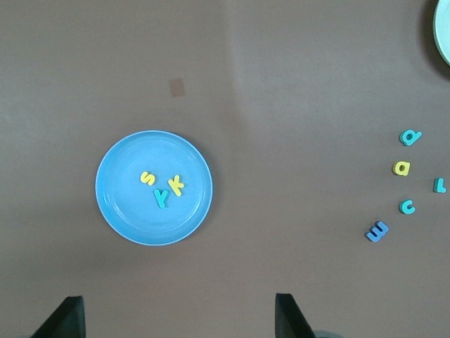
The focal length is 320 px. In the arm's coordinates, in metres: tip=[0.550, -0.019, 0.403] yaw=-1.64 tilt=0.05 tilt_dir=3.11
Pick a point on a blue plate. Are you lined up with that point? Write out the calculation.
Blue plate: at (141, 204)
Spot straight below the gripper: (195, 184)
Gap right in the picture: about -0.096 m
Gap up in the picture: about -0.035 m
Picture right, in the arm's axes = (cos(yaw), sin(yaw)) = (cos(-1.64), sin(-1.64)) = (-0.069, -0.998)
Picture up, in the arm's axes = (-sin(yaw), cos(yaw)) = (0.998, -0.069)
Move = gap right * picture right + gap up * picture up = -0.096 * (-0.069, -0.998) + (-0.035) * (0.998, -0.069) = (-0.028, 0.098) m
Goal = tip + move = (0.550, -0.019) + (-0.028, 0.098) = (0.522, 0.079) m
Length of the move = sqrt((-0.028)^2 + 0.098^2) = 0.102 m
Lined up (within 0.02 m)? 0.102 >= 0.02, so no
